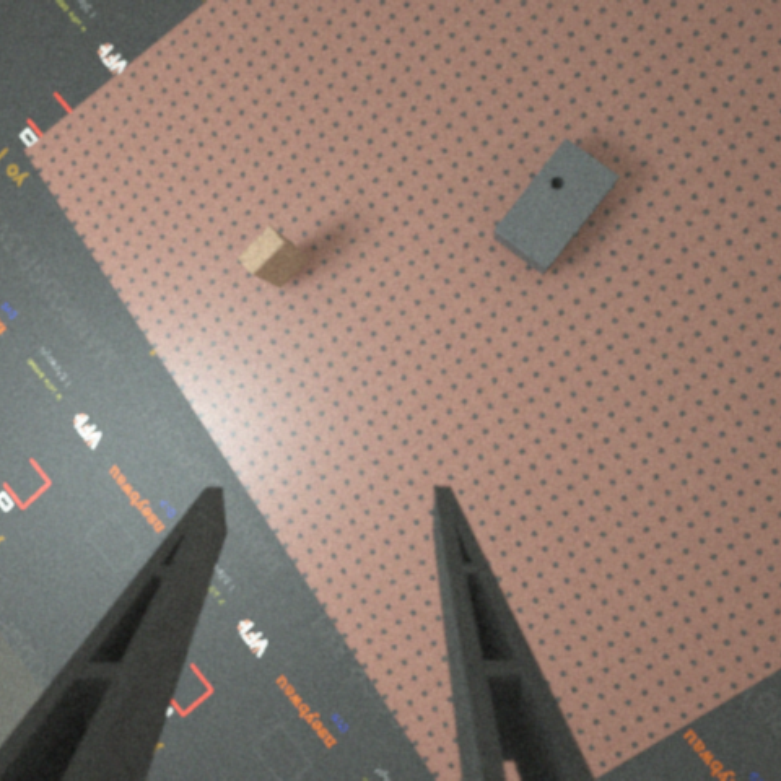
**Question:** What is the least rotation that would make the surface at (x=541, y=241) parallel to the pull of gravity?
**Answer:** 90°

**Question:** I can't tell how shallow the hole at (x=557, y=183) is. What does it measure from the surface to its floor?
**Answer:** 1.4 centimetres

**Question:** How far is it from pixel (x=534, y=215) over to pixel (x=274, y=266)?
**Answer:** 14.6 centimetres

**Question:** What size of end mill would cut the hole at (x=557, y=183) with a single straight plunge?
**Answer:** 0.7 centimetres

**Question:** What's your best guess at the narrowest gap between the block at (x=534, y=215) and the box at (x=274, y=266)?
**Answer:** 11.1 centimetres

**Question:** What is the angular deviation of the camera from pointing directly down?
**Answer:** 8°

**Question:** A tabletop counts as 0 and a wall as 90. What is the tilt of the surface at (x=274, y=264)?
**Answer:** 89°

